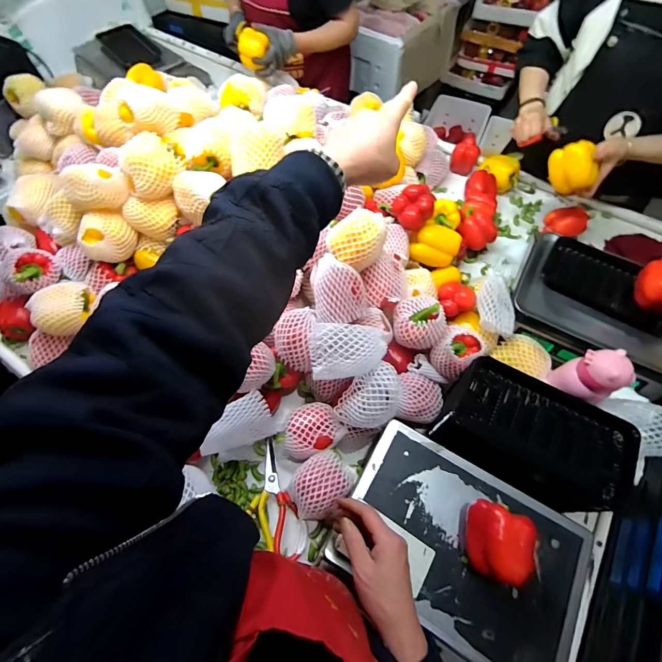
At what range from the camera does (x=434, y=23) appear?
56.09 inches

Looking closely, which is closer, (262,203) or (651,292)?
(262,203)

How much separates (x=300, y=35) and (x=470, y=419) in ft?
3.91

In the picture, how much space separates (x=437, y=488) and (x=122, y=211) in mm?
763

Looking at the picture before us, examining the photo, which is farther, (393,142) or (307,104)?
(307,104)

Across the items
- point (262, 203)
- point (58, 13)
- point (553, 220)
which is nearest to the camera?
point (262, 203)

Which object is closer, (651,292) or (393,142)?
(393,142)

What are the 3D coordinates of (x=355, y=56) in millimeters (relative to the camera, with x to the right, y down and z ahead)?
(105, -1180, 1464)

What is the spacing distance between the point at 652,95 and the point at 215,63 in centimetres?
131.4

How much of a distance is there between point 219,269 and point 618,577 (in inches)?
28.26

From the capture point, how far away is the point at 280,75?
112.4cm

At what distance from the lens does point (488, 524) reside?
447mm

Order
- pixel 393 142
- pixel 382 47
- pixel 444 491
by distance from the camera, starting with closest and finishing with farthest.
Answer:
1. pixel 393 142
2. pixel 444 491
3. pixel 382 47

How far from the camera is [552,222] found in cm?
85.5

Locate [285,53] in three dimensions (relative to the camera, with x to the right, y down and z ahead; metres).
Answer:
(-0.135, -0.830, 1.018)

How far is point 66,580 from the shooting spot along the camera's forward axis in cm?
15.0

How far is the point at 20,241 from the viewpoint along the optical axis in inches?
30.27

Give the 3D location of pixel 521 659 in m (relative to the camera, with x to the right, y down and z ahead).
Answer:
(0.245, 0.423, 0.439)

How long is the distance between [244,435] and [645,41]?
3.489ft

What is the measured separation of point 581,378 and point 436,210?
0.44 metres

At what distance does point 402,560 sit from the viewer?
383 mm

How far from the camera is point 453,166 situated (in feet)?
3.28

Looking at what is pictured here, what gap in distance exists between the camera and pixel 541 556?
487 millimetres
